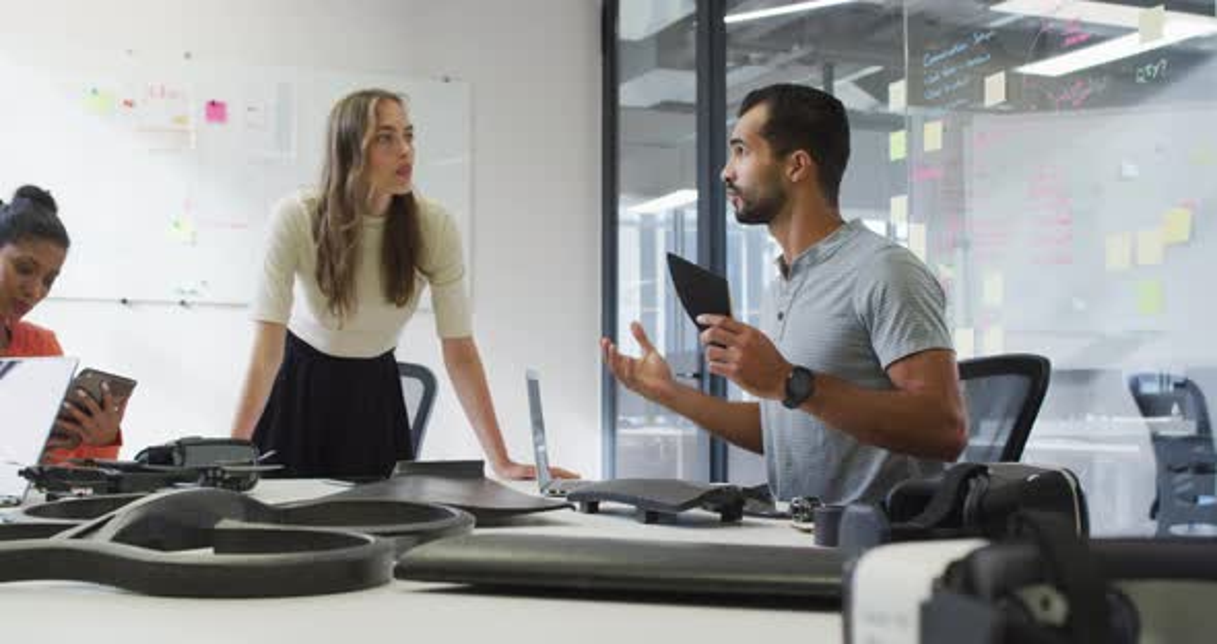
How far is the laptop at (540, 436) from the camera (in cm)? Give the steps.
Endpoints: (526, 372), (574, 487)
Real size ≈ 17.9 cm
Size in pixels = √((574 - 526)² + (487 - 372)²) = 125 px
Focal length ≈ 1150 px
Distance from the camera = focal length · real size / size in pixels = 1150 · 17.9 / 125 = 164.7 cm
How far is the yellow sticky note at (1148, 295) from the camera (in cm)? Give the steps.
Endpoints: (1150, 280), (1150, 315)
Real size ≈ 7.6 cm
Size in pixels = 315 - 280 = 35 px
Distance from the camera = focal length · real size / size in pixels = 1150 · 7.6 / 35 = 249.7 cm
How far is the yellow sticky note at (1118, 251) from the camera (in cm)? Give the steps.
Endpoints: (1118, 232), (1118, 269)
Real size ≈ 8.1 cm
Size in pixels = 269 - 232 = 37 px
Distance from the camera = focal length · real size / size in pixels = 1150 · 8.1 / 37 = 251.8 cm
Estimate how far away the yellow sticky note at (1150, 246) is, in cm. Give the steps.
Endpoints: (1150, 228), (1150, 265)
Real size ≈ 7.7 cm
Size in pixels = 265 - 228 = 37 px
Distance from the camera = focal length · real size / size in pixels = 1150 · 7.7 / 37 = 239.3 cm
